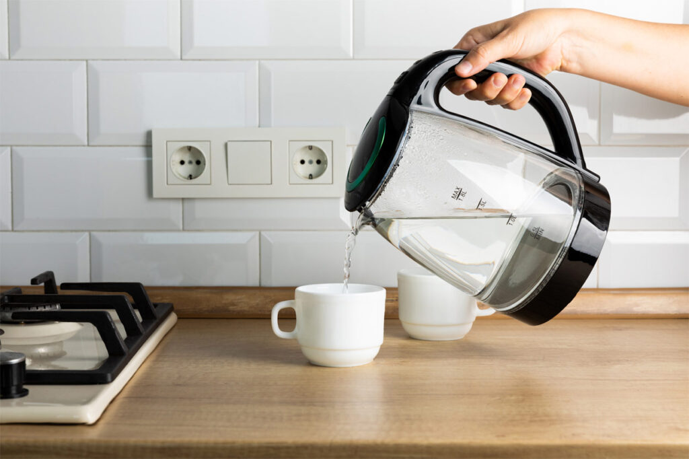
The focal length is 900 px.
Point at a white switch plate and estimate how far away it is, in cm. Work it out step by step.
Position in the image: (275, 166)
Endpoints: (152, 165), (344, 162)
Size in the image = sqrt((344 - 152)^2 + (165 - 162)^2) = 192 px
Real size ≈ 22.5 cm
Depth = focal length * real size / size in the image = 900 * 22.5 / 192 = 105.5 cm
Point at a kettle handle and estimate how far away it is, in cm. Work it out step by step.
Position in the image: (535, 83)
Endpoints: (409, 68), (574, 126)
Size in the image = sqrt((574 - 409)^2 + (126 - 68)^2) = 175 px
Real size ≈ 15.8 cm
Depth = focal length * real size / size in the image = 900 * 15.8 / 175 = 81.3 cm
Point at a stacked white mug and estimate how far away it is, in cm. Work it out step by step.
Position in the image: (434, 307)
Endpoints: (397, 287), (470, 326)
Size in the image = sqrt((470 - 397)^2 + (326 - 287)^2) = 83 px
Real size ≈ 8.5 cm
Depth = focal length * real size / size in the image = 900 * 8.5 / 83 = 92.2 cm
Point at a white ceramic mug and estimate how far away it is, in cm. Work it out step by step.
Position in the image: (336, 322)
Endpoints: (270, 318), (382, 325)
Size in the image = sqrt((382 - 270)^2 + (325 - 318)^2) = 112 px
Real size ≈ 10.2 cm
Depth = focal length * real size / size in the image = 900 * 10.2 / 112 = 82.0 cm
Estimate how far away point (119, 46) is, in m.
1.058
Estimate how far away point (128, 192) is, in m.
1.067
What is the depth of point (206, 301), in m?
1.041
